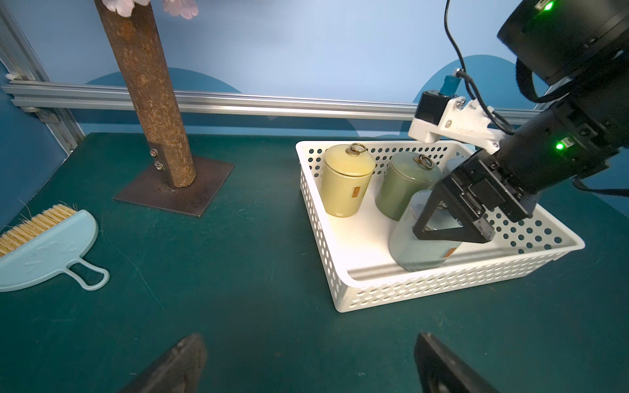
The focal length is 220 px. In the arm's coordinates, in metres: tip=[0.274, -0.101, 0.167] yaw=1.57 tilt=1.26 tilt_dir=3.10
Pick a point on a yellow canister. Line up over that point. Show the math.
Yellow canister: at (350, 162)
Where the gripper would land: below the image
Offset right in the image: about 0.068 m
Offset up in the image: about 0.239 m
Image right, in the arm's axes = (cos(yaw), sin(yaw)) = (cos(1.57), sin(1.57)) = (0.001, 1.000)
Image up, in the arm's axes = (-sin(yaw), cos(yaw)) = (-1.000, 0.001)
Move = offset right * image right + offset up * image up = 0.068 * (0.001, 1.000) + 0.239 * (-1.000, 0.001) = (-0.239, 0.068) m
Target = tip + move = (0.274, -0.101) + (-0.239, 0.068) = (0.035, -0.033) m
Length of the move = sqrt((-0.239)^2 + 0.068^2) = 0.248 m
Lined up before moving (within 0.02 m)? 0.248 >= 0.02, so no
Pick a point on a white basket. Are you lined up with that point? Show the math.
White basket: at (359, 258)
Where the gripper would land: below the image
Offset right in the image: about 0.090 m
Offset up in the image: about 0.148 m
Image right, in the arm's axes = (cos(yaw), sin(yaw)) = (cos(1.57), sin(1.57)) = (0.001, 1.000)
Image up, in the arm's axes = (-sin(yaw), cos(yaw)) = (-1.000, 0.001)
Move = offset right * image right + offset up * image up = 0.090 * (0.001, 1.000) + 0.148 * (-1.000, 0.001) = (-0.148, 0.090) m
Target = tip + move = (0.274, -0.101) + (-0.148, 0.090) = (0.126, -0.011) m
Length of the move = sqrt((-0.148)^2 + 0.090^2) = 0.173 m
Lined up (within 0.02 m)? 0.173 >= 0.02, so no
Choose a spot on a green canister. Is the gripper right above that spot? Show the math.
Green canister: at (411, 175)
Where the gripper would land: below the image
Offset right in the image: about 0.159 m
Offset up in the image: about 0.230 m
Image right, in the arm's axes = (cos(yaw), sin(yaw)) = (cos(1.57), sin(1.57)) = (0.001, 1.000)
Image up, in the arm's axes = (-sin(yaw), cos(yaw)) = (-1.000, 0.001)
Move = offset right * image right + offset up * image up = 0.159 * (0.001, 1.000) + 0.230 * (-1.000, 0.001) = (-0.230, 0.159) m
Target = tip + move = (0.274, -0.101) + (-0.230, 0.159) = (0.044, 0.058) m
Length of the move = sqrt((-0.230)^2 + 0.159^2) = 0.280 m
Lined up (within 0.02 m)? 0.280 >= 0.02, so no
